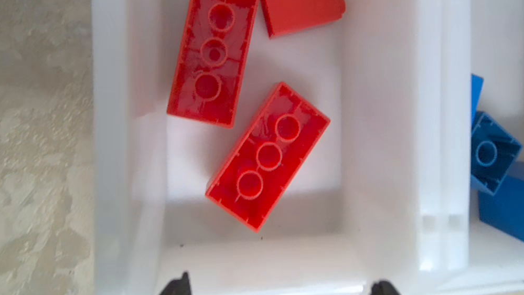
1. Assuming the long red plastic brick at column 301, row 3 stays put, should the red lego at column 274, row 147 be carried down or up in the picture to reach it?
up
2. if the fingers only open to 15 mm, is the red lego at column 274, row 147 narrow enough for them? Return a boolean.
false
